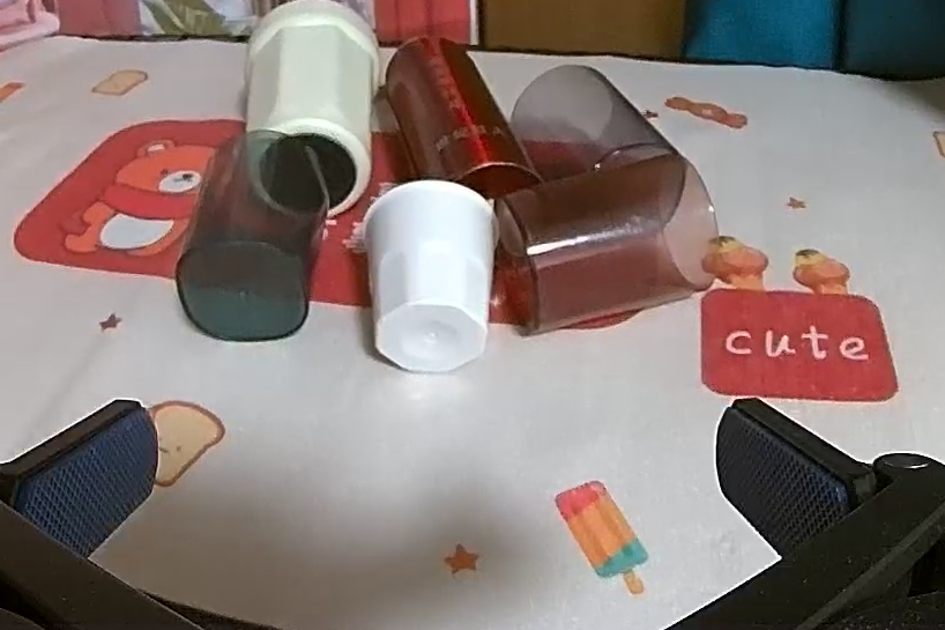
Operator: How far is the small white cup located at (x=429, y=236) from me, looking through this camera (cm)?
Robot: 37.3cm
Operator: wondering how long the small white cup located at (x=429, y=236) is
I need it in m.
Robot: 0.086m
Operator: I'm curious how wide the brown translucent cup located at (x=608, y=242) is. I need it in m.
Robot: 0.067m
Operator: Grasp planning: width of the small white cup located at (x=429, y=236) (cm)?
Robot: 5.2cm
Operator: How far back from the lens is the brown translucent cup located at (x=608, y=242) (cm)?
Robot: 37.3cm
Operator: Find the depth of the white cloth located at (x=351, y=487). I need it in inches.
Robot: 12.8in
